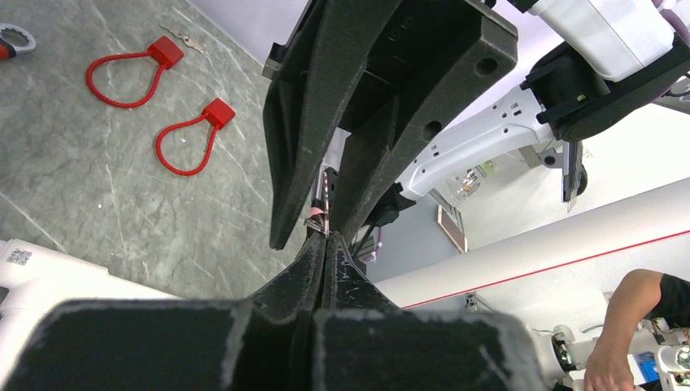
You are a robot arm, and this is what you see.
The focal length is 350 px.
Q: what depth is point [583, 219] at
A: Somewhere near 19.1cm.
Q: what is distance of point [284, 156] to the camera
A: Somewhere near 16.9cm.
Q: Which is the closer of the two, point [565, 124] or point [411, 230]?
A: point [565, 124]
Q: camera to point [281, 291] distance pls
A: About 8.5cm.
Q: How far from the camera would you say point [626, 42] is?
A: I'd estimate 29.2cm.
